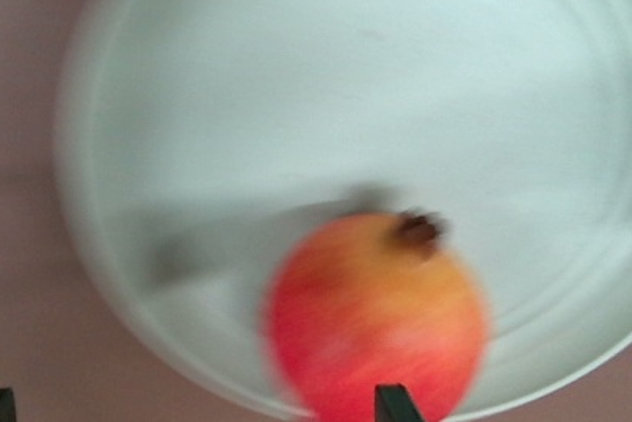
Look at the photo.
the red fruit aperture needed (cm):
7.3
